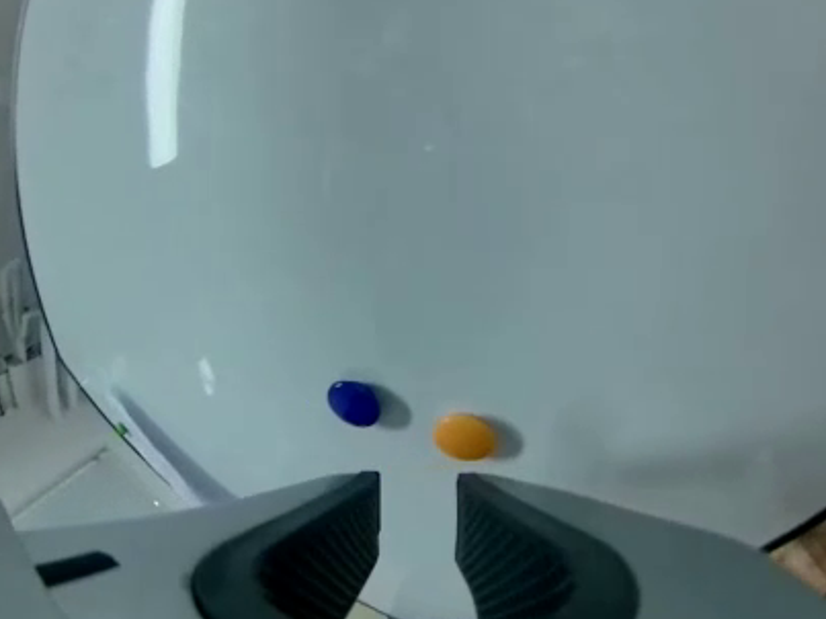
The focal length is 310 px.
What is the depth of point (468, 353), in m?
0.12
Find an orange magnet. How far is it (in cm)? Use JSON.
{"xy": [464, 433], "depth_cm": 14.2}
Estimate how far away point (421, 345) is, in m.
0.13
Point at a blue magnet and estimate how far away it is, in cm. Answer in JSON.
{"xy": [355, 404], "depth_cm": 14.6}
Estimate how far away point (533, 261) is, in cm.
9.8
